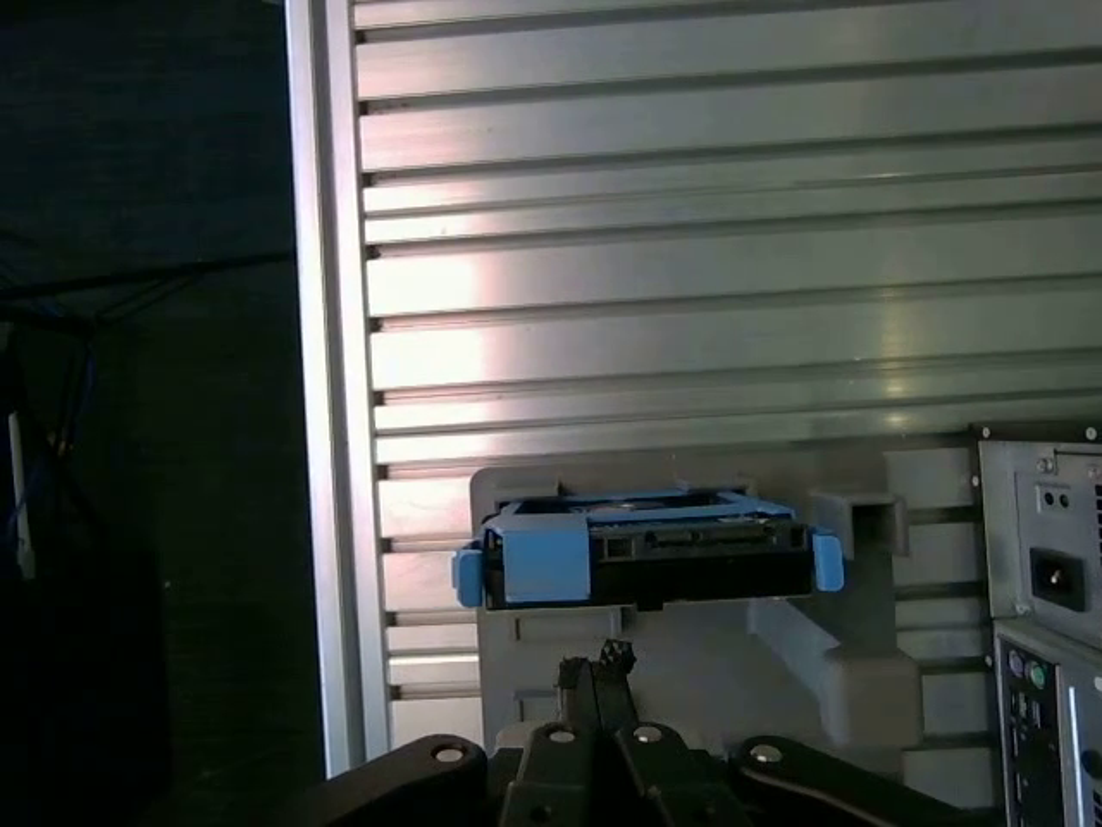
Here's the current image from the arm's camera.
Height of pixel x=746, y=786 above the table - 25.6 cm
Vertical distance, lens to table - 36.4 cm
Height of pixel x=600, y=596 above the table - 15.5 cm
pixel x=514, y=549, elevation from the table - 15.8 cm
